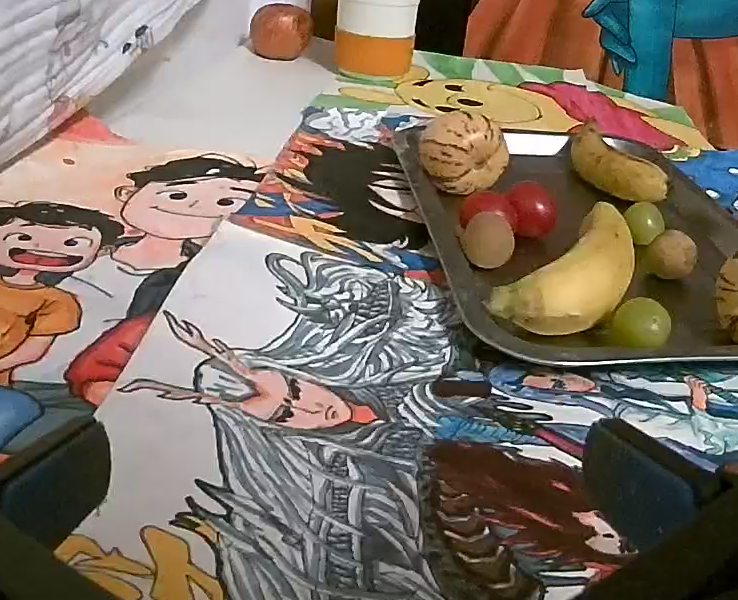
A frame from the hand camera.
> Is the small spotted banana near (620, 162) nearer to the point the photo was taken from than the spot at (22, 306)? Answer yes or no.
no
> Could you estimate how far the reddish fruit near (280, 32) is from the camera? Answer in m.
0.723 metres
> Would you say the spot at (244, 134) is behind the large yellow banana near (580, 277), depth-wise, from the camera's view? Answer yes or no.
yes
> Which is the far one, the spot at (36, 182) or the spot at (617, 402)?
the spot at (36, 182)
> The spot at (168, 105) nearer to the lens than the spot at (3, 38)? Answer yes or no.
no
